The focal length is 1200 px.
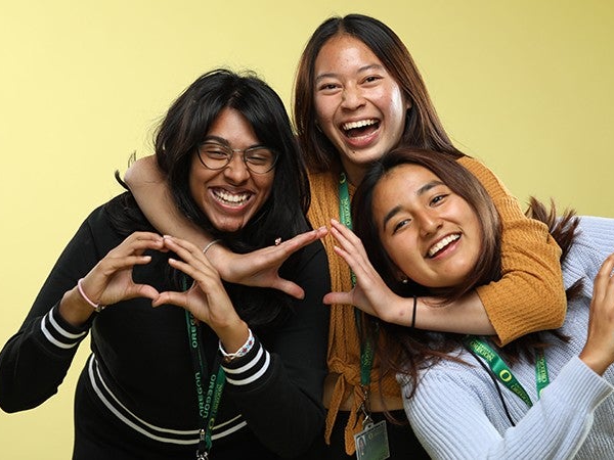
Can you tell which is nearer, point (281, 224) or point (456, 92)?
point (281, 224)

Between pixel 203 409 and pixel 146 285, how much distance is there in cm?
27

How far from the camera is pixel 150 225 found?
6.90 ft

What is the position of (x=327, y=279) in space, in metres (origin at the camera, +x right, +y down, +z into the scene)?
(0.04, 0.09, 2.14)

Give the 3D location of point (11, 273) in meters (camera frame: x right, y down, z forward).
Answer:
(-0.85, 0.13, 3.49)

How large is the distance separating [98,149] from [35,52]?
0.33 m

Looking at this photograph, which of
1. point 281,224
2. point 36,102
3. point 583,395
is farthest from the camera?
point 36,102

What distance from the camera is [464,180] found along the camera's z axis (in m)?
2.09

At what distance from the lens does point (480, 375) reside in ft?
6.52

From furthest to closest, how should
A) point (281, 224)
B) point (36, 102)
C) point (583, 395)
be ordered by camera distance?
point (36, 102), point (281, 224), point (583, 395)

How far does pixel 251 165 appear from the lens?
80.1 inches

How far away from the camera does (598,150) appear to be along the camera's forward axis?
395 cm

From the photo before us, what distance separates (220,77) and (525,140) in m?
2.00

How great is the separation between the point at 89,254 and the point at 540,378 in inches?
31.7

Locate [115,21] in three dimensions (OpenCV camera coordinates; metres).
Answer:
(-0.55, -0.60, 3.46)

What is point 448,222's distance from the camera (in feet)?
6.67

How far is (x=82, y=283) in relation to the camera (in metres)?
1.92

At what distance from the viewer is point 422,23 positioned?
3769 millimetres

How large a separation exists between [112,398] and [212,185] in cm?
42

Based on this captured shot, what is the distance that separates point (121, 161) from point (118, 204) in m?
1.40

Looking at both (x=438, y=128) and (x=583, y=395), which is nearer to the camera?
(x=583, y=395)

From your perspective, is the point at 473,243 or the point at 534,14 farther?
the point at 534,14

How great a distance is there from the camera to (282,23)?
3614 mm
